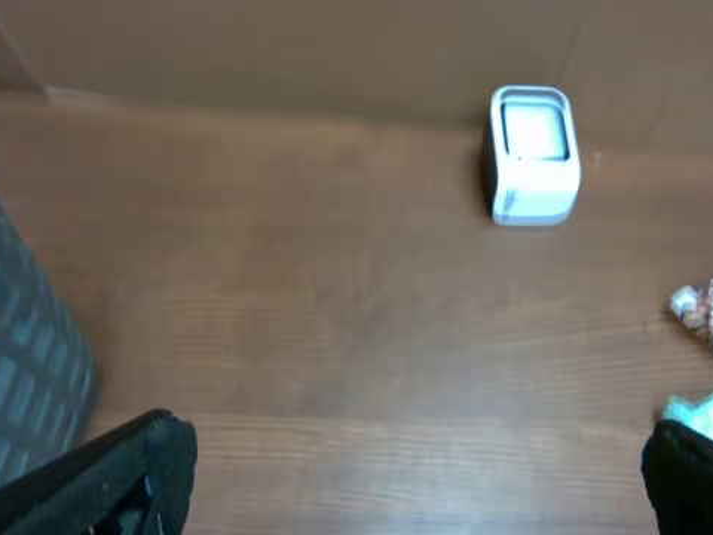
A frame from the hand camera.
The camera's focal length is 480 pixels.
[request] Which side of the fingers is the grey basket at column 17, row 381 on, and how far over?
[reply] left 21.8cm
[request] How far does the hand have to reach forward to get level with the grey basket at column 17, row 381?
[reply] around 13.8cm
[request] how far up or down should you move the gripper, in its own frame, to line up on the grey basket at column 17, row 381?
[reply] down 9.9cm
